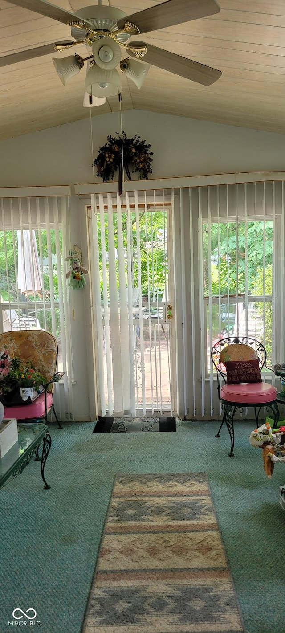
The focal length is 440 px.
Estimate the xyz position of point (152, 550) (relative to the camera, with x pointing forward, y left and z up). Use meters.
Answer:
(2.30, -0.05, -1.23)

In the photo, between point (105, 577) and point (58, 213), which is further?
point (58, 213)

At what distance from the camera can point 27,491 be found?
296cm

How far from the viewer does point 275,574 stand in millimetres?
2092

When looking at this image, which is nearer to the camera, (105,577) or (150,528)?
(105,577)

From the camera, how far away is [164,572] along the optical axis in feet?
6.97

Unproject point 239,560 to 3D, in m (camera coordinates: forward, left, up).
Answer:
(2.20, -0.49, -1.23)

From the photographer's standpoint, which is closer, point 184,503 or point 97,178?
point 184,503

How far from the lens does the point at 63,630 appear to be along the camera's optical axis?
1801mm

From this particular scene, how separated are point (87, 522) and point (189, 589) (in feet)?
2.57

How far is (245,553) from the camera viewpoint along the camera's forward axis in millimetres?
2242

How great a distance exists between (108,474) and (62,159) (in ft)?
9.26

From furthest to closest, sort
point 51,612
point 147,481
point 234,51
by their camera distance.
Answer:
point 147,481
point 234,51
point 51,612

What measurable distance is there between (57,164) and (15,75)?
1319 mm

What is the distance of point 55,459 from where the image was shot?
11.2ft

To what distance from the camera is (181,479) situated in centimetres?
304

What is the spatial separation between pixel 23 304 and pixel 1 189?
3.49 ft

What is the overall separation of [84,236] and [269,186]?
1747mm

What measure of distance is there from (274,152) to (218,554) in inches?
129

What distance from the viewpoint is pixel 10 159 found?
4105 mm

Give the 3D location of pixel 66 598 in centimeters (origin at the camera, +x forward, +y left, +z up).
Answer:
(197, 34, -127)

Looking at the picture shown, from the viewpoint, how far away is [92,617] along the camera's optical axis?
73.2 inches

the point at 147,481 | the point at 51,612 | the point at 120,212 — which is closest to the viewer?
the point at 51,612
